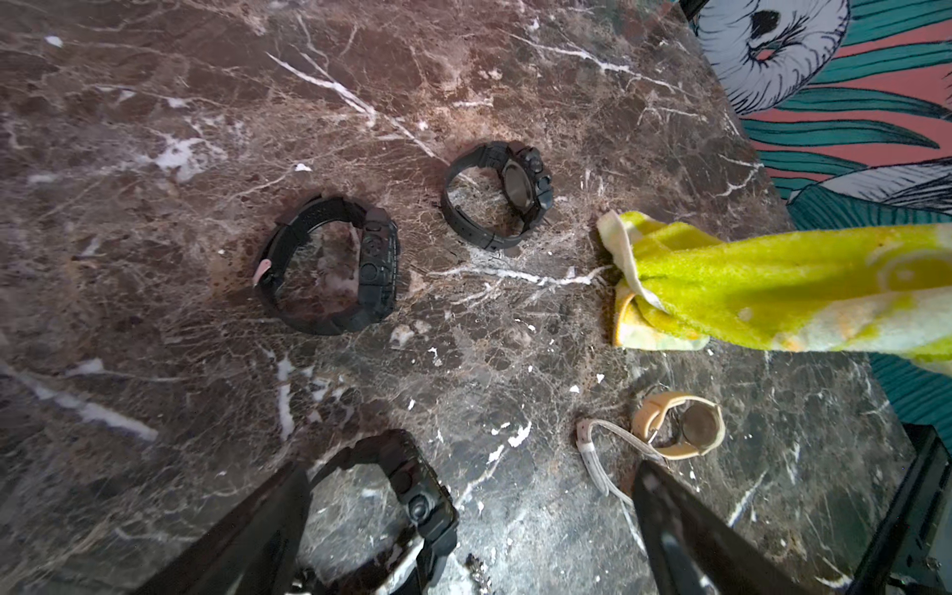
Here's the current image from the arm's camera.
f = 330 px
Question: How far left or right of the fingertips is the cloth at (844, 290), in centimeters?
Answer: 24.8 cm right

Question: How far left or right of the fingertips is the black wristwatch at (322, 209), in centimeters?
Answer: 8.4 cm left

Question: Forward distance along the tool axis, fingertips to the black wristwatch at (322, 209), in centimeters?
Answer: Around 13.0 cm

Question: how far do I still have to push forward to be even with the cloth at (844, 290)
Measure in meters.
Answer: Around 0.132 m

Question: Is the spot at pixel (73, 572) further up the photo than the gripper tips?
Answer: No

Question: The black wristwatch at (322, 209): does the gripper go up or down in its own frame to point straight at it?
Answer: Up

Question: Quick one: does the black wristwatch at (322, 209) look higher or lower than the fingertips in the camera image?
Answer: Higher

